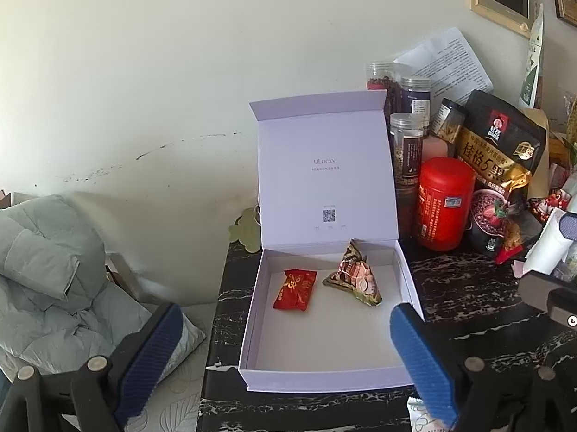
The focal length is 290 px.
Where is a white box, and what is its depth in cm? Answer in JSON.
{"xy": [325, 178], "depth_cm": 45.9}
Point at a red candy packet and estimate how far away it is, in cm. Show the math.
Pixel: (294, 293)
Opposite edges: (282, 286), (310, 294)
Size in pixels = √((310 − 282)² + (294 − 286)²) = 29 px
Real size ≈ 4.5 cm
Distance from the camera = focal length × real size ÷ size in pixels = 290 × 4.5 ÷ 29 = 45.0 cm
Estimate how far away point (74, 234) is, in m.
0.62
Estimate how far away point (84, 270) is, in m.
0.61
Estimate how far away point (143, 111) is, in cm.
54.9
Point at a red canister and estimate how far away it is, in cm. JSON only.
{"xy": [447, 180], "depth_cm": 40.3}
